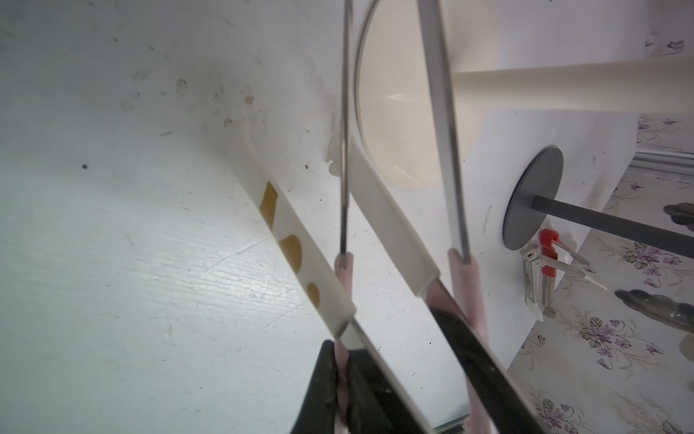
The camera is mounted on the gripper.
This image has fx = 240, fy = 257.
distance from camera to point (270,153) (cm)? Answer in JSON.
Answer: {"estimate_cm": 13}
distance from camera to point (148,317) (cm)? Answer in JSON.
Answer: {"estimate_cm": 13}
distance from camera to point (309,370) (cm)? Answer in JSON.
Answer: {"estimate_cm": 21}
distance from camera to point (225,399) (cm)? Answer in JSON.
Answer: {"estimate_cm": 17}
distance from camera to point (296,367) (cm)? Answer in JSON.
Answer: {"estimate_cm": 20}
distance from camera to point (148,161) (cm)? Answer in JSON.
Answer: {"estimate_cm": 11}
